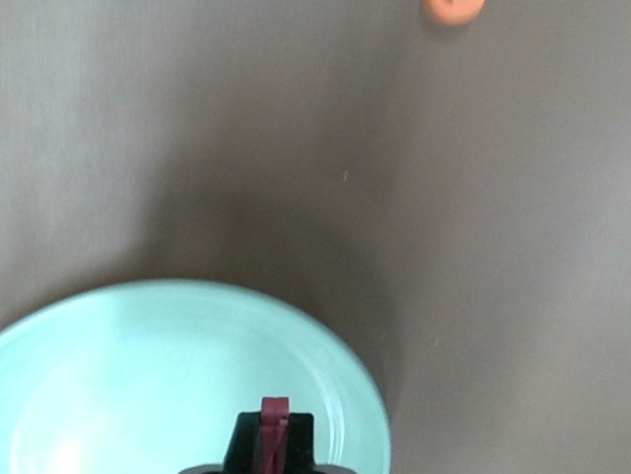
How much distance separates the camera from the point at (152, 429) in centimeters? 22.8
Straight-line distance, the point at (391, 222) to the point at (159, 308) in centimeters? 10.7
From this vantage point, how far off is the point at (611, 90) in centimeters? 24.3
